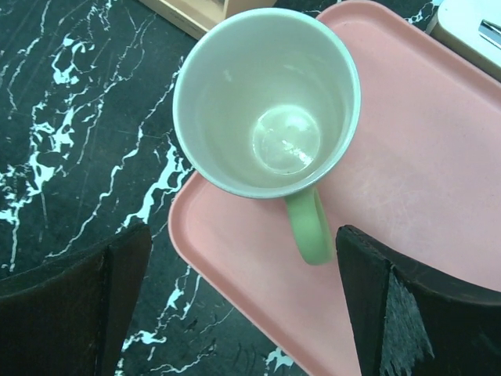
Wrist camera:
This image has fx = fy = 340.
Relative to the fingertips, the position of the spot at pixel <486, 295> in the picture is lower.
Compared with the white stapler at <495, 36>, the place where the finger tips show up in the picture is lower.
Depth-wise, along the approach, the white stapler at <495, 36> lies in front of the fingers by 0.12 m.
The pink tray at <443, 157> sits 0.15 m from the gripper's fingertips.
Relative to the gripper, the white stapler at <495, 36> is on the right.
